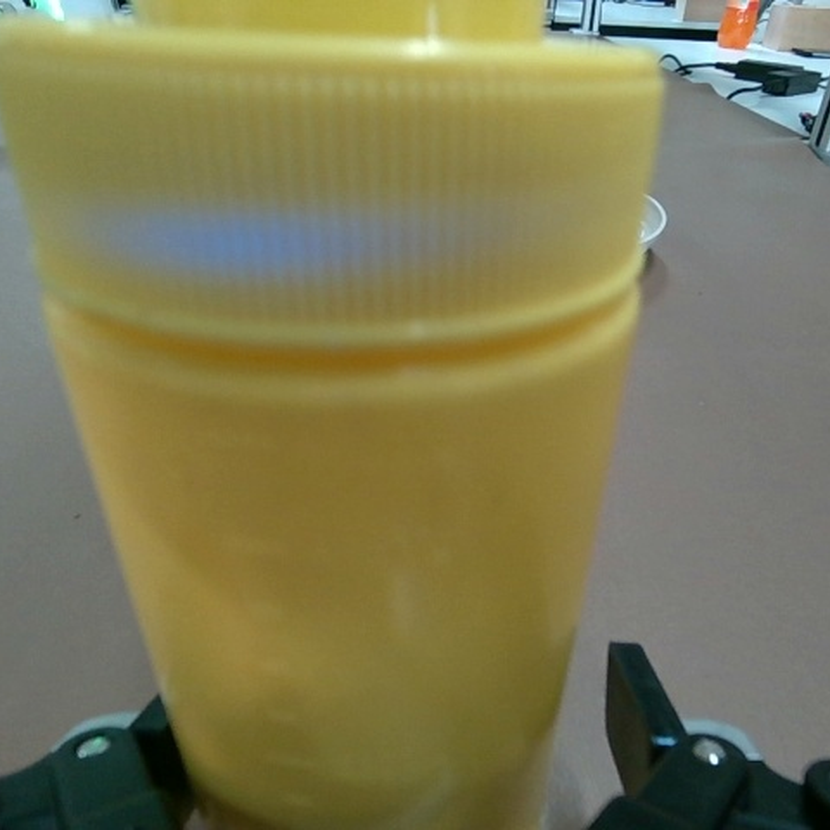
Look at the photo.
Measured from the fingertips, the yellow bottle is 12.3 centimeters away.
